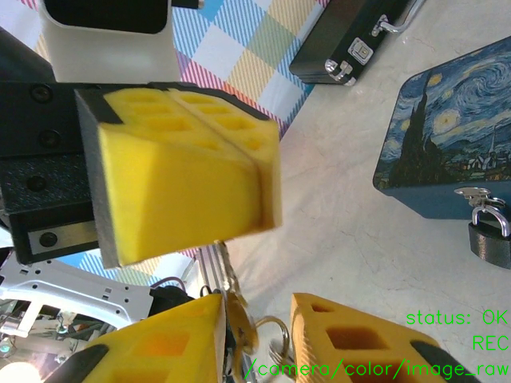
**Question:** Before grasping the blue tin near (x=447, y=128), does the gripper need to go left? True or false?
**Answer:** False.

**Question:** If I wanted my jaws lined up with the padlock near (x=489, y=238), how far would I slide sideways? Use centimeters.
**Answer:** Right: 17.7 centimetres.

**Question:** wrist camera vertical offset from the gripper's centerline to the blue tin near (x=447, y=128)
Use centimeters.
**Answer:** Up: 0.8 centimetres.

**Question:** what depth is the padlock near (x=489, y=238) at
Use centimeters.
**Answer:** About 23.5 centimetres.

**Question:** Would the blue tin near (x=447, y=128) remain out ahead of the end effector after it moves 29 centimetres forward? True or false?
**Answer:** False.

